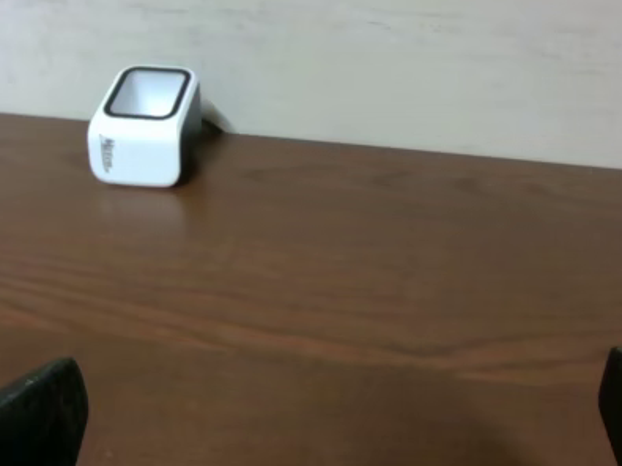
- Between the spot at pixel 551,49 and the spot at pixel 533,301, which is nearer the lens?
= spot at pixel 533,301
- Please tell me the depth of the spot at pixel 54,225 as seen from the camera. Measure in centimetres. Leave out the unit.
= 43.8
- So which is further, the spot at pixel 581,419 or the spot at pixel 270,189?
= spot at pixel 270,189
